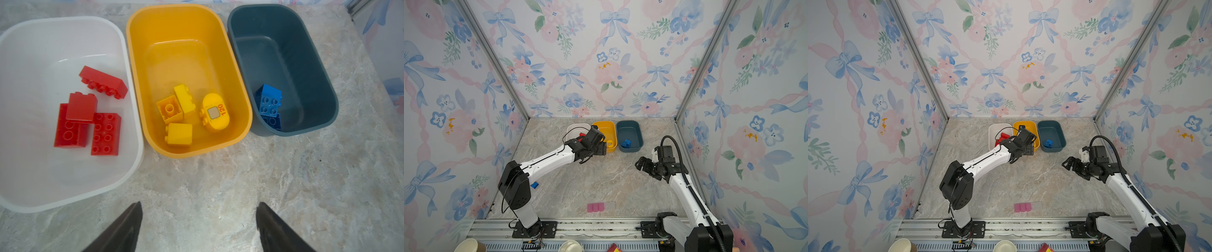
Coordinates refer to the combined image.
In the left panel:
What is the depth gap between the gripper fingertips and the yellow-orange tub at <185, 28>, along the approach direction only? Reply in plain English.
The fingertips would draw level with the yellow-orange tub at <185, 28> after a forward move of 27.6 centimeters.
sideways offset the white tub at <43, 174> vs gripper
Reply in plain English.
The side offset from the fingertips to the white tub at <43, 174> works out to 22.4 centimeters to the left.
if the hand moves 5 centimeters straight ahead, does it still fall short of the white tub at <43, 174>
Reply YES or NO.
YES
I'd like the distance from the camera to the teal tub at <306, 55>. Reply in plain English.
Relative to the camera, the teal tub at <306, 55> sits at a depth of 28.1 centimeters.
how far left-right is the teal tub at <306, 55> relative to the hand
Reply in plain English.
In the left-right direction, the teal tub at <306, 55> is displaced from the claw by 21.8 centimeters to the right.
